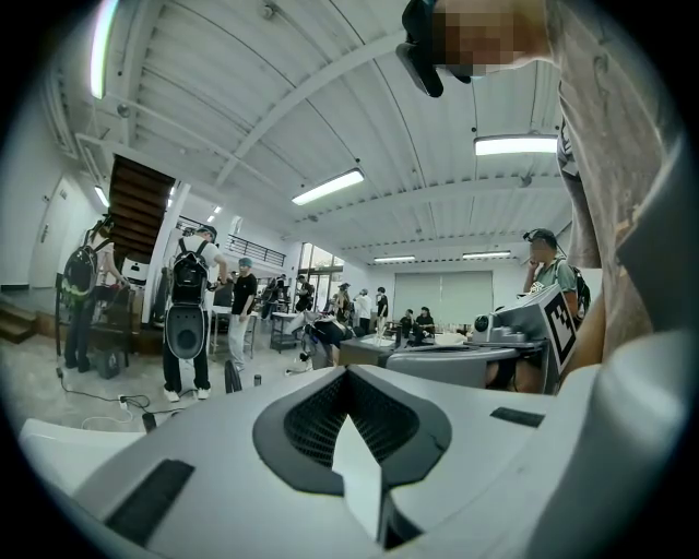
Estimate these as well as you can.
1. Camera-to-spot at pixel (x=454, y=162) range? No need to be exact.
I'd say 161 centimeters.
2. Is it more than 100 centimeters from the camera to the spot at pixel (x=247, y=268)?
yes
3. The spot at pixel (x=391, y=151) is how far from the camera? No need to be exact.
It's about 167 centimeters away.
